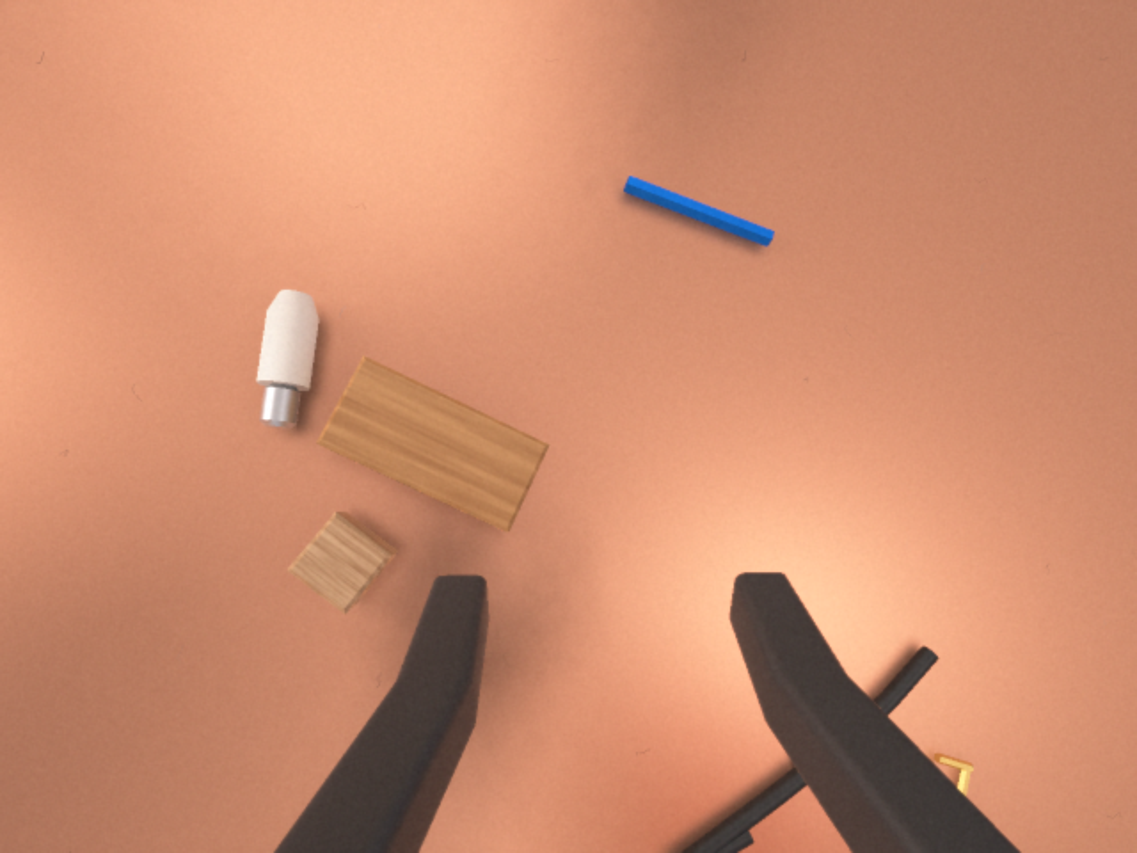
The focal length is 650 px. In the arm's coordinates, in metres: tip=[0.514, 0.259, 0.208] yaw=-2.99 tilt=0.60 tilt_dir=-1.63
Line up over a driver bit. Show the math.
Driver bit: pixel (699, 210)
Spot straight below the gripper: (539, 560)
Offset right in the picture ≈ 0.061 m
Offset up in the picture ≈ 0.132 m
Picture right, in the arm's axes = (cos(yaw), sin(yaw)) = (cos(-2.99), sin(-2.99)) = (-0.989, -0.151)
Picture up, in the arm's axes = (-sin(yaw), cos(yaw)) = (0.151, -0.989)
Move = offset right * picture right + offset up * picture up = 0.061 * (-0.989, -0.151) + 0.132 * (0.151, -0.989) = (-0.040, -0.140) m
New position = tip + move = (0.514, 0.259) + (-0.040, -0.140) = (0.474, 0.119) m
Length of the move = sqrt((-0.040)^2 + (-0.140)^2) = 0.146 m
Lined up to begin with (within 0.02 m)? 0.146 >= 0.02, so no
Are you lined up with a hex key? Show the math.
Hex key: pixel (958, 765)
Spot straight below the gripper: (539, 560)
Offset right in the picture ≈ 0.156 m
Offset up in the picture ≈ -0.076 m
Picture right, in the arm's axes = (cos(yaw), sin(yaw)) = (cos(-2.99), sin(-2.99)) = (-0.989, -0.151)
Picture up, in the arm's axes = (-sin(yaw), cos(yaw)) = (0.151, -0.989)
Move = offset right * picture right + offset up * picture up = 0.156 * (-0.989, -0.151) + (-0.076) * (0.151, -0.989) = (-0.166, 0.052) m
New position = tip + move = (0.514, 0.259) + (-0.166, 0.052) = (0.348, 0.311) m
Length of the move = sqrt((-0.166)^2 + 0.052^2) = 0.174 m
Lined up (within 0.02 m)? 0.174 >= 0.02, so no
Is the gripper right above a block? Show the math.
Block: pixel (434, 443)
Spot straight below the gripper: (539, 560)
Offset right in the picture ≈ -0.037 m
Offset up in the picture ≈ 0.039 m
Picture right, in the arm's axes = (cos(yaw), sin(yaw)) = (cos(-2.99), sin(-2.99)) = (-0.989, -0.151)
Picture up, in the arm's axes = (-sin(yaw), cos(yaw)) = (0.151, -0.989)
Move = offset right * picture right + offset up * picture up = -0.037 * (-0.989, -0.151) + 0.039 * (0.151, -0.989) = (0.042, -0.033) m
New position = tip + move = (0.514, 0.259) + (0.042, -0.033) = (0.556, 0.226) m
Length of the move = sqrt(0.042^2 + (-0.033)^2) = 0.053 m
Lined up (within 0.02 m)? 0.053 >= 0.02, so no
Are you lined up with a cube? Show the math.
Cube: pixel (341, 560)
Spot straight below the gripper: (539, 560)
Offset right in the picture ≈ -0.063 m
Offset up in the picture ≈ 0.003 m
Picture right, in the arm's axes = (cos(yaw), sin(yaw)) = (cos(-2.99), sin(-2.99)) = (-0.989, -0.151)
Picture up, in the arm's axes = (-sin(yaw), cos(yaw)) = (0.151, -0.989)
Move = offset right * picture right + offset up * picture up = -0.063 * (-0.989, -0.151) + 0.003 * (0.151, -0.989) = (0.063, 0.007) m
New position = tip + move = (0.514, 0.259) + (0.063, 0.007) = (0.577, 0.266) m
Length of the move = sqrt(0.063^2 + 0.007^2) = 0.063 m
Lined up (within 0.02 m)? 0.063 >= 0.02, so no
